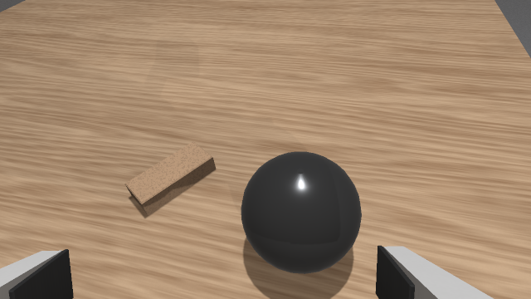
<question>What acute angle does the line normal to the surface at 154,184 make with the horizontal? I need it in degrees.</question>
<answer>90°</answer>
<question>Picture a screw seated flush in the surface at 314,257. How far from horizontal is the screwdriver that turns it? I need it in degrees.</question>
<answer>13°</answer>
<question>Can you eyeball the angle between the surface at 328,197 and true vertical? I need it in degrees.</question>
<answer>55°</answer>
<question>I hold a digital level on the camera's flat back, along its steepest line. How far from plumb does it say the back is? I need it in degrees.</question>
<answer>44°</answer>
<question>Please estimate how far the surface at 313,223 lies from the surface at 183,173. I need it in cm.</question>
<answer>11.9cm</answer>
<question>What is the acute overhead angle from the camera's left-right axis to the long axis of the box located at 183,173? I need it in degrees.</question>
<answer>44°</answer>
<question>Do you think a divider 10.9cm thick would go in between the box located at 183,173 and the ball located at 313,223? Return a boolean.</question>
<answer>False</answer>
